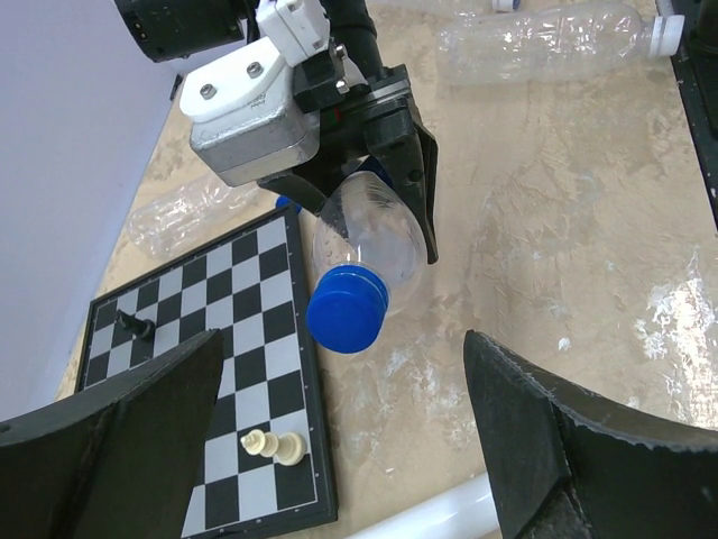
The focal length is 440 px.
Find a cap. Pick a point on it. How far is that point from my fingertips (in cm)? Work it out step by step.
Where the fingertips would meet: pixel (341, 345), depth ≈ 14.8 cm
Cap: pixel (350, 300), depth ≈ 16.3 cm
Ahead = object depth - fingertip depth = 16.3 - 14.8 = 1.5 cm
Right of the fingertips ≈ 0.2 cm
Down from the fingertips ≈ -1.4 cm
Distance = sqrt(ahead^2 + right^2 + down^2) = sqrt(1.5^2 + 0.2^2 + (-1.4)^2) = 2.1 cm
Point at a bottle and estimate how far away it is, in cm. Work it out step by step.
Pixel: (574, 42)
Opposite edges: (439, 54), (681, 32)
Span in pixels = sqrt((681 - 439)^2 + (54 - 32)^2) = 243 px
Physical span ≈ 21.1 cm
Depth = focal length * physical span / span in pixels = 440 * 21.1 / 243 = 38.2 cm
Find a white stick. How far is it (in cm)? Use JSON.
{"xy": [462, 513], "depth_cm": 27.4}
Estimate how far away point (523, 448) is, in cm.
9.6
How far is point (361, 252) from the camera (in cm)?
19.2
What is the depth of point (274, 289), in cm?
43.7
